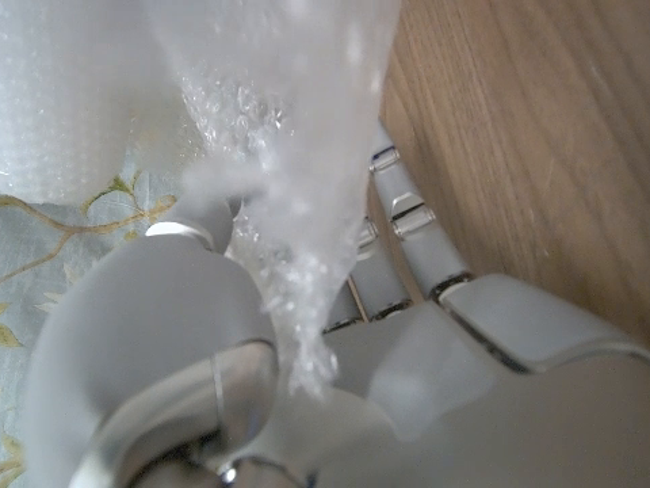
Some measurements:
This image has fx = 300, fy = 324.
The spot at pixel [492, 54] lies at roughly 6.0 inches from the camera.
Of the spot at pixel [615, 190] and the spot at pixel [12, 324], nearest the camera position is the spot at pixel [615, 190].
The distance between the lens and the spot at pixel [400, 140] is 8.2 inches.
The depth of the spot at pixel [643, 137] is 4.2 inches.
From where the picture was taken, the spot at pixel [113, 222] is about 16.9 inches away.
